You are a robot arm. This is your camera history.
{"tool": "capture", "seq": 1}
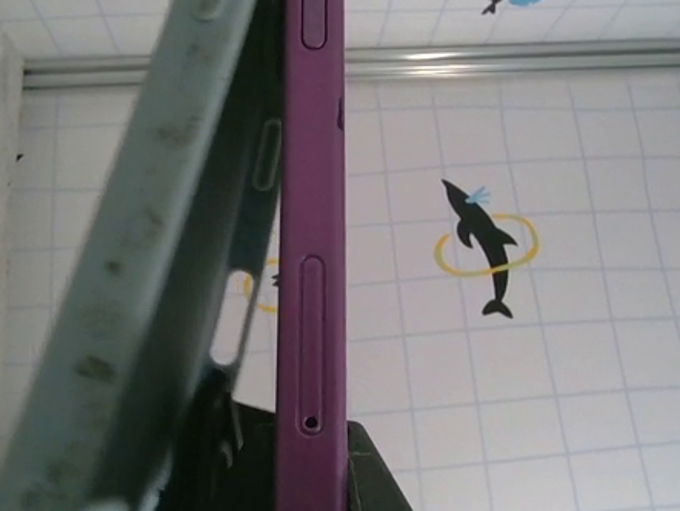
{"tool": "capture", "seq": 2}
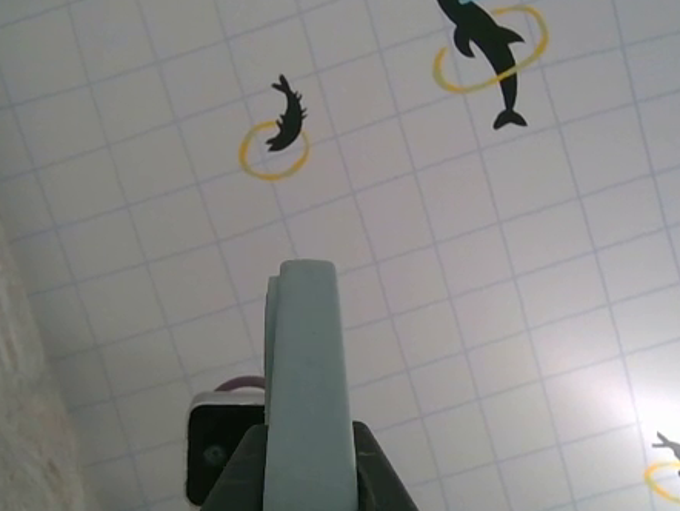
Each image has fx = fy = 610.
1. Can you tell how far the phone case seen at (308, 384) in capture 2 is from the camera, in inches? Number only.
3.4
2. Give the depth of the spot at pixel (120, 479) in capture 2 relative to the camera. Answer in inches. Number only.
27.6
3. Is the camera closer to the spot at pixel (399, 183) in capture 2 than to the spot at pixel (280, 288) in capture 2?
No
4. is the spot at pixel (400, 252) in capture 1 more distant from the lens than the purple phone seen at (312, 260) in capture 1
Yes
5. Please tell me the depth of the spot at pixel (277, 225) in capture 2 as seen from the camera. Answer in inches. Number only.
27.3
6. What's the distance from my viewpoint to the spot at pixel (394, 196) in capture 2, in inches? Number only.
27.5
